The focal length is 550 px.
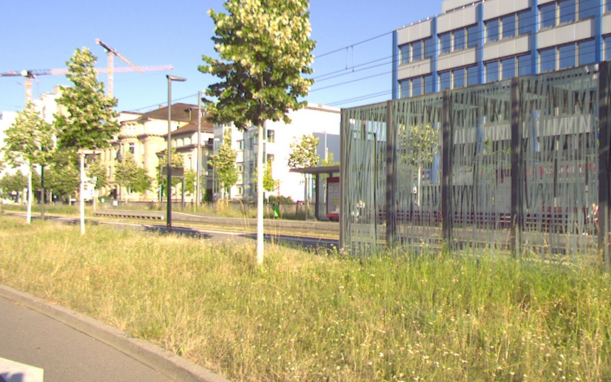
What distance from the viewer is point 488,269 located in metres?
6.77

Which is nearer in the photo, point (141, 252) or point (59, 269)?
point (59, 269)

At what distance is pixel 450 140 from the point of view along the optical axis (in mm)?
7882

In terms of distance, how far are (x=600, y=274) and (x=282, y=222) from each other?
944 inches

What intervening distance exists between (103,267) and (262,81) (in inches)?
182

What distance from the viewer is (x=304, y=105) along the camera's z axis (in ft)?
31.0

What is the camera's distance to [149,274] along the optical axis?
33.1 ft

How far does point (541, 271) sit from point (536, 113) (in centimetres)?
231

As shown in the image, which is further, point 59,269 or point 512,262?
point 59,269

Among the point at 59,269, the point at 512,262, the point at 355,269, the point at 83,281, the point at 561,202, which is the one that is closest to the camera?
the point at 512,262

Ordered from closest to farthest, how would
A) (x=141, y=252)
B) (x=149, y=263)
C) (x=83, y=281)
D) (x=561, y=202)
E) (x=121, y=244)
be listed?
(x=561, y=202) → (x=83, y=281) → (x=149, y=263) → (x=141, y=252) → (x=121, y=244)

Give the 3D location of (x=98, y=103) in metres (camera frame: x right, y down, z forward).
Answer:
(-6.12, -2.55, 17.75)

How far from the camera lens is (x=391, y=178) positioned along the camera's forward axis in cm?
890

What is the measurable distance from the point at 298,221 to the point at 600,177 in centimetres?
2675

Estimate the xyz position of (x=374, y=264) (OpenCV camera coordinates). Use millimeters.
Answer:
(1089, 1119, 8573)

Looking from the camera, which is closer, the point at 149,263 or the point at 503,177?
the point at 503,177

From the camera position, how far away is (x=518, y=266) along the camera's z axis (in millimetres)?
5881

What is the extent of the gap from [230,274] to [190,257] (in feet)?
7.01

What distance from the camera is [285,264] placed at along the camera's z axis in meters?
9.51

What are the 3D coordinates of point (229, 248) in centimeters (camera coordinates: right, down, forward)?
(-159, 122, 1240)

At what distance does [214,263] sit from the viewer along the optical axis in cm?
1060

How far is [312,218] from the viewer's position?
32568 millimetres

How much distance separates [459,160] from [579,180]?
74.0 inches
